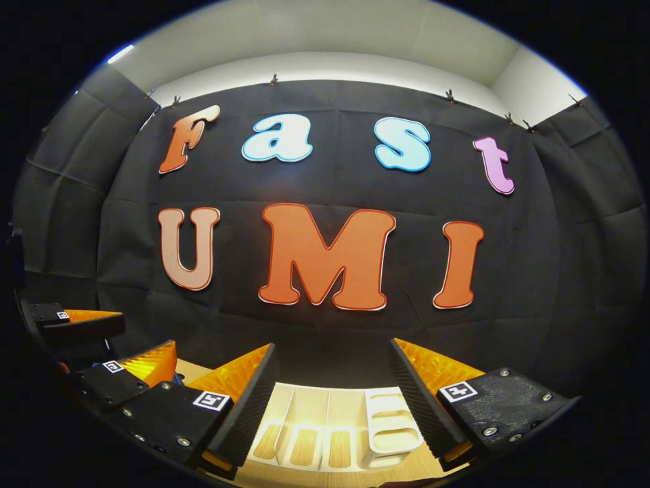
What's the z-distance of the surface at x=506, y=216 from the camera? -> 22.3 in.
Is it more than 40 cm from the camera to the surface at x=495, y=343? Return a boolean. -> True
